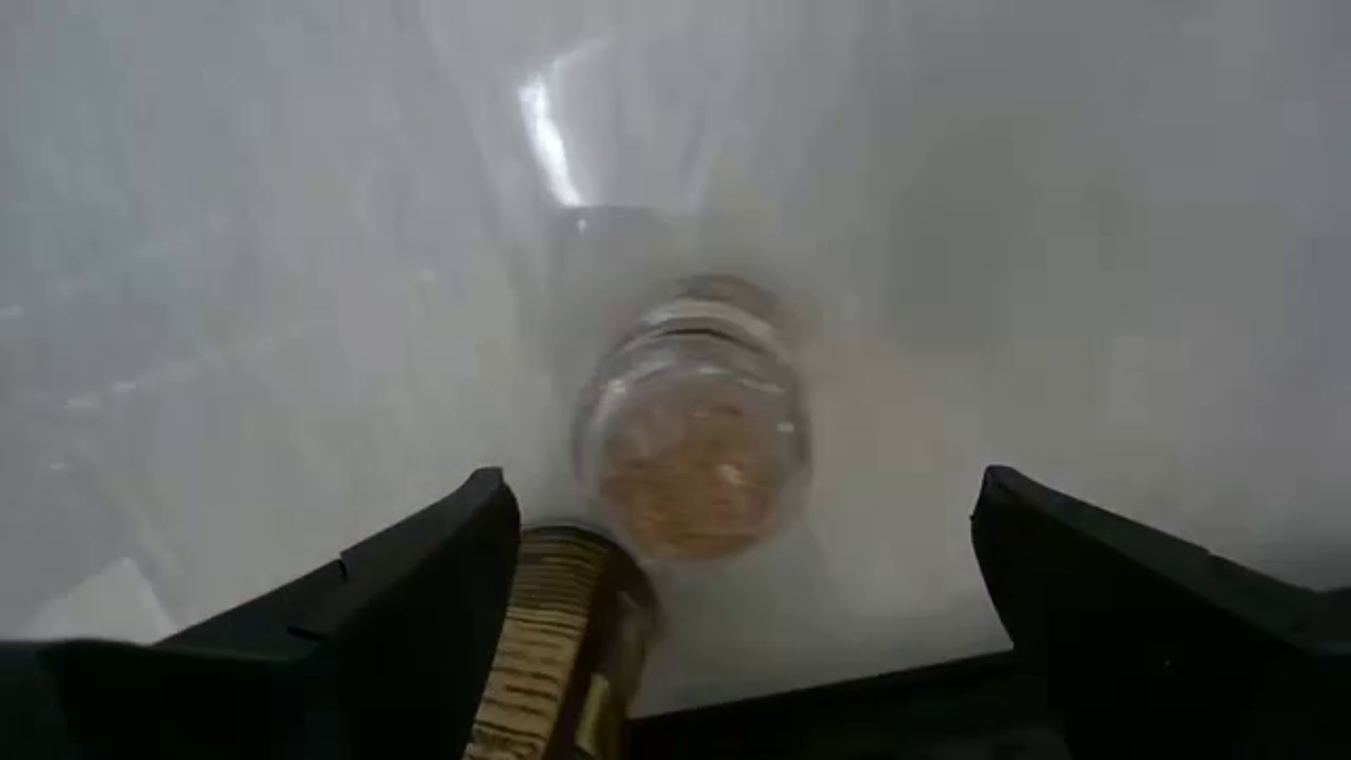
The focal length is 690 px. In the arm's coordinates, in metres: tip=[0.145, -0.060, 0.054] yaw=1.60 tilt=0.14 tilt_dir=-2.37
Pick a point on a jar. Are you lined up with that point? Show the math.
Jar: pixel (691, 450)
Where the gripper would land: (745, 505)
Gap right in the picture ≈ -0.008 m
Gap up in the picture ≈ 0.013 m
Picture right, in the arm's axes = (cos(yaw), sin(yaw)) = (cos(1.60), sin(1.60)) = (-0.029, 1.000)
Picture up, in the arm's axes = (-sin(yaw), cos(yaw)) = (-1.000, -0.029)
Move = gap right × picture right + gap up × picture up = -0.008 × (-0.029, 1.000) + 0.013 × (-1.000, -0.029) = (-0.013, -0.008) m
New position = tip + move = (0.145, -0.060) + (-0.013, -0.008) = (0.132, -0.068) m
Distance to move = √((-0.013)² + (-0.008)²) = 0.015 m
Lined up (within 0.02 m)? 0.015 < 0.02, so yes
